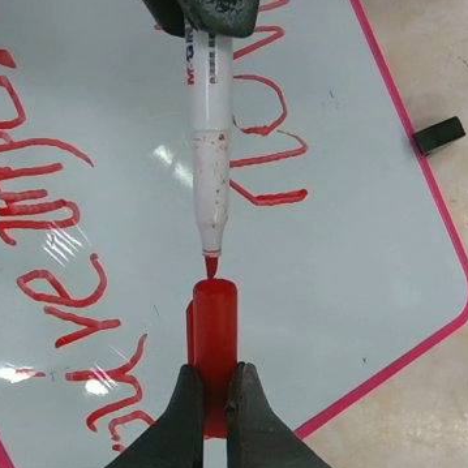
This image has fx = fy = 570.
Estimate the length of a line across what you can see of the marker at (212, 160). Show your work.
Physical size ~ 5.3 cm
Opposite edges: (208, 33), (216, 268)
Size in the image = sqrt((216 - 208)**2 + (268 - 33)**2) = 235 px
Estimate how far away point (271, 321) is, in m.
0.28
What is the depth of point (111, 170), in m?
0.25
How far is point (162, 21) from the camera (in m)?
0.12
